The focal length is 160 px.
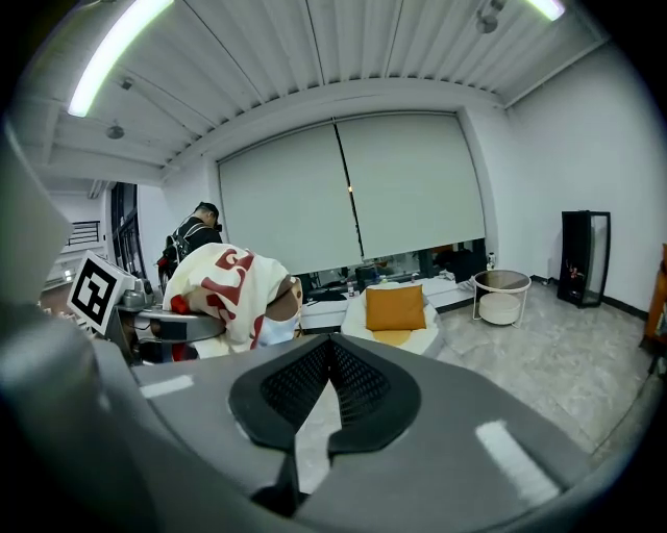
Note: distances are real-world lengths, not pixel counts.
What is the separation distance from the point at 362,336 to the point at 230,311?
1325mm

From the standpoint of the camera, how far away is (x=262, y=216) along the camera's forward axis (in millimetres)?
1825

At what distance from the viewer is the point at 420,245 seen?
5.617 feet

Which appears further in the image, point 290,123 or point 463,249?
point 463,249

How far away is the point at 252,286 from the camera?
170 millimetres

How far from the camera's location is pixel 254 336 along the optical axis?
166 millimetres

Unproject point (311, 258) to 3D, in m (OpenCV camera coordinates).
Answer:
(-0.270, -0.057, 1.861)

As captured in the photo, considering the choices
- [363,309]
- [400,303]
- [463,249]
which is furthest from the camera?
[463,249]

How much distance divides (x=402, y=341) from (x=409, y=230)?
1202 mm

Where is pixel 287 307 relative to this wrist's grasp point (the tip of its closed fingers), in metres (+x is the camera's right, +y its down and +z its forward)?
(-0.062, 0.012, 0.116)

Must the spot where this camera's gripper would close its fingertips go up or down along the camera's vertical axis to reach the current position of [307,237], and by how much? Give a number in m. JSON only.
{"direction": "up", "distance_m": 0.354}

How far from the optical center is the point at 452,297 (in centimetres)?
160.2

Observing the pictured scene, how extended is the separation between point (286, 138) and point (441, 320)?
2868mm

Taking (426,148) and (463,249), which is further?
(463,249)

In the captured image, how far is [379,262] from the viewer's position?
2528 mm

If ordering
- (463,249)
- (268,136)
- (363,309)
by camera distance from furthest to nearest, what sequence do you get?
1. (463,249)
2. (268,136)
3. (363,309)

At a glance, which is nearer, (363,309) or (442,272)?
(363,309)

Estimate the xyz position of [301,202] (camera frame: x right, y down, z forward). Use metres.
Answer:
(-0.374, -0.713, 1.753)

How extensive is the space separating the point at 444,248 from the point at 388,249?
1.118 meters

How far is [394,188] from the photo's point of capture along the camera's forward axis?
5.350 feet

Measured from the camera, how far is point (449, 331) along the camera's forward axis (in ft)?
4.376

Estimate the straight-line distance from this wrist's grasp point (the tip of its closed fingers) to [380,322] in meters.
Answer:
1.365

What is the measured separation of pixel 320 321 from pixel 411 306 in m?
1.043

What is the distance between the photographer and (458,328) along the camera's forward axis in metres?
1.325

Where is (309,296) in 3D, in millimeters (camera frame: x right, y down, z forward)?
(-322, 426, 2008)

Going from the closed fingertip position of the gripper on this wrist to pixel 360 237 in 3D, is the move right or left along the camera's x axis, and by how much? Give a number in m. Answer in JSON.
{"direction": "right", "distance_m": 0.307}

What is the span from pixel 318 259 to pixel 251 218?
1019 mm
